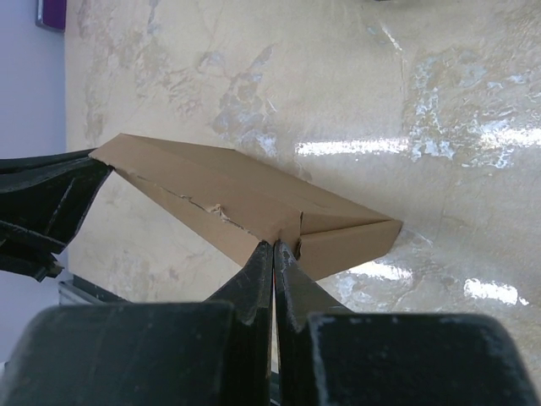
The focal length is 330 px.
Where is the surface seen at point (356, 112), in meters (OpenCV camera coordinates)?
(0.066, -0.080, 0.278)

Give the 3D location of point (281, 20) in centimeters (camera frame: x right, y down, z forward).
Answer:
(0.5, -18.4, 32.4)

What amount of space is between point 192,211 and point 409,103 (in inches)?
7.13

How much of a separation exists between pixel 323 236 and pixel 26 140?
0.758 m

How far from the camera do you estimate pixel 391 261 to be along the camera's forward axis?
0.264 metres

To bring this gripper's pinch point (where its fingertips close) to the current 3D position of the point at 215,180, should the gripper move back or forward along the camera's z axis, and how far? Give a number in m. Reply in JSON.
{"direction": "forward", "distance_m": 0.041}

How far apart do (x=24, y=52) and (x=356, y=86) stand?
2.399ft

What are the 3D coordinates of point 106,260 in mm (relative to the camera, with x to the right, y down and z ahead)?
(-308, 94, 598)

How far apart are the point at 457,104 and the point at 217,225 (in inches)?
7.31

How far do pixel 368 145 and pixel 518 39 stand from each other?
11.6 centimetres

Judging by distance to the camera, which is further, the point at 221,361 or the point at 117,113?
the point at 117,113

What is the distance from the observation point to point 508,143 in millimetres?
212

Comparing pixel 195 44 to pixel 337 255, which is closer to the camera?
pixel 337 255

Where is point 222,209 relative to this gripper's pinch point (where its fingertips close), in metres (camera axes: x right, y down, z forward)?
(-0.026, -0.017, 0.017)

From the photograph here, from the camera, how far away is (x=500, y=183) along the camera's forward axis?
21.5 cm

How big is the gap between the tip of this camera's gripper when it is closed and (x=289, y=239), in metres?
0.013

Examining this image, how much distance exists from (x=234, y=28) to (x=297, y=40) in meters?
0.093

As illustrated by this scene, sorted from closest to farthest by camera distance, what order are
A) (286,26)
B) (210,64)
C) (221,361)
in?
(221,361) < (286,26) < (210,64)

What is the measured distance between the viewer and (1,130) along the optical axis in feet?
2.137

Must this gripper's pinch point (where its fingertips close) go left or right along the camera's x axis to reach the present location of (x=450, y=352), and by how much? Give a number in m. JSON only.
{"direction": "right", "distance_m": 0.018}

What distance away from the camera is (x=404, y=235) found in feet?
0.843

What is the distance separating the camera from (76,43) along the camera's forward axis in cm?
64.4

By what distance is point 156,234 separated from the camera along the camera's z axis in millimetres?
484

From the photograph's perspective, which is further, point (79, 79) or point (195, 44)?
point (79, 79)

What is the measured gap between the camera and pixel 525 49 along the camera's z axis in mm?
204

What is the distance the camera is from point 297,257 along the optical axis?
169mm

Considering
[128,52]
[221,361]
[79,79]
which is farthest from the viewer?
[79,79]
